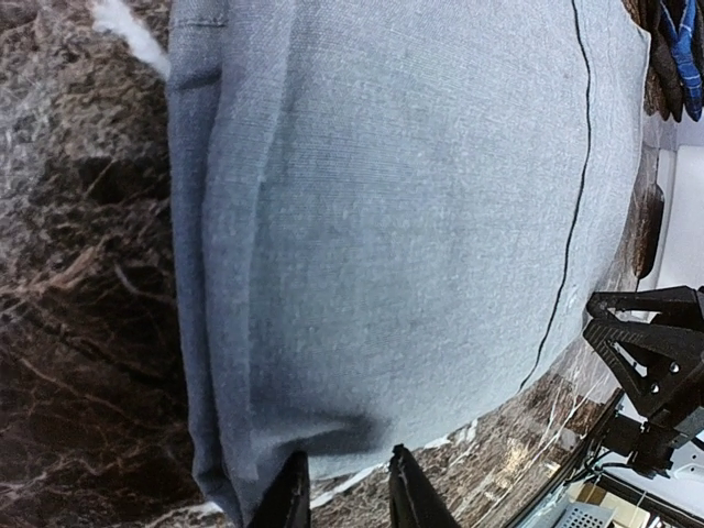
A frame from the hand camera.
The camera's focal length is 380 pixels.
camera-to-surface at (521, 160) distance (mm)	98
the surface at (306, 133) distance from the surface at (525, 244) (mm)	81
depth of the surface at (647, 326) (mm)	172
